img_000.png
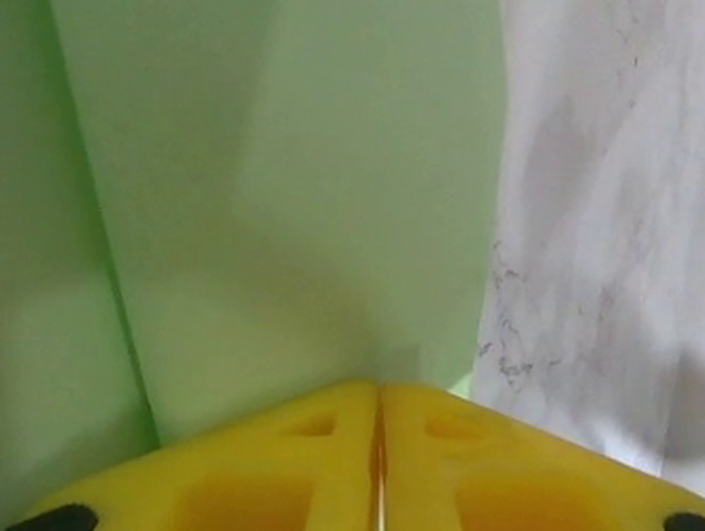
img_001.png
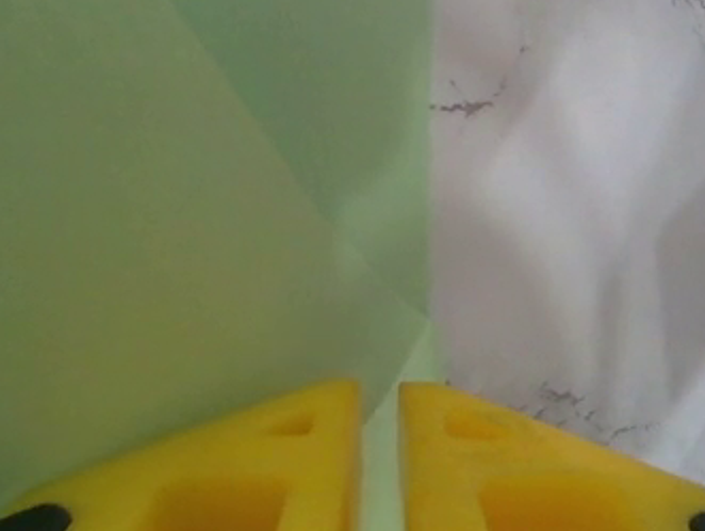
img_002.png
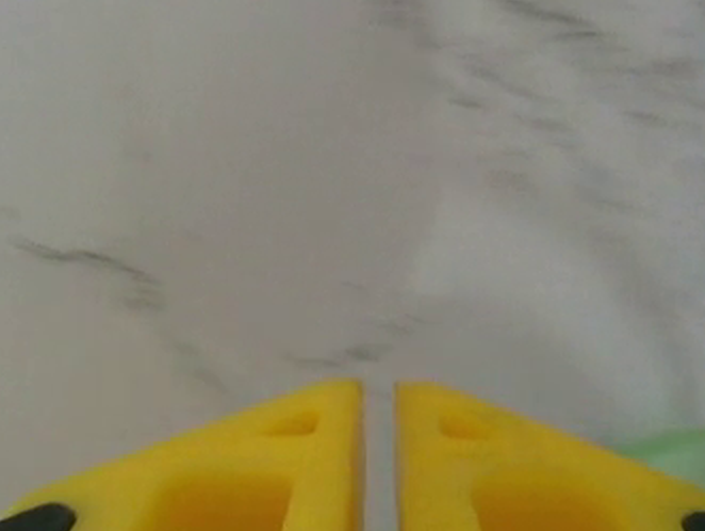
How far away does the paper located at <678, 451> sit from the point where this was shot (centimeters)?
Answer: 18.8
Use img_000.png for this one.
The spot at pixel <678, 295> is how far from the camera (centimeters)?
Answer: 52.6
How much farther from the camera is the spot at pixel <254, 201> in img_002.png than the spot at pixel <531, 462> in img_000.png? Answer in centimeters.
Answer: 4.5
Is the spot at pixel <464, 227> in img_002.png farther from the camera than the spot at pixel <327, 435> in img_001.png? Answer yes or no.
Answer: Yes
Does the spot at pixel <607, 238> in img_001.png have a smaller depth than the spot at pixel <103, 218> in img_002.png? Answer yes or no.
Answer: No
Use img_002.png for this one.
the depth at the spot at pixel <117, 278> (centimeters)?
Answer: 10.9
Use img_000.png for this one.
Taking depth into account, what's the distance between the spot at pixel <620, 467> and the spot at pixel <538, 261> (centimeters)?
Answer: 12.6
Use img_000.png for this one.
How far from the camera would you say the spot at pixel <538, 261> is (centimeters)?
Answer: 19.6
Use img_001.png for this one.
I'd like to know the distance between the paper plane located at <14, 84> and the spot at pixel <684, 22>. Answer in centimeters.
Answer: 12.3
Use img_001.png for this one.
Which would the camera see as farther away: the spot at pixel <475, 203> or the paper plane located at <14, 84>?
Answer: spot at pixel <475, 203>
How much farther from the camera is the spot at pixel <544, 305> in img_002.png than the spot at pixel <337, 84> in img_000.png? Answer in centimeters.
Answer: 6.8
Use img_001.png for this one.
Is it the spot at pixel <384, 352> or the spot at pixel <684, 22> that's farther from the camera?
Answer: spot at pixel <684, 22>
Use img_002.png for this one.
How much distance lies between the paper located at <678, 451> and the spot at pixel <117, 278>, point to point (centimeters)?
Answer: 13.5
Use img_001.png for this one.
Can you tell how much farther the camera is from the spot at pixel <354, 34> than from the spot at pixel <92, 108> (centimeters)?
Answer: 2.1
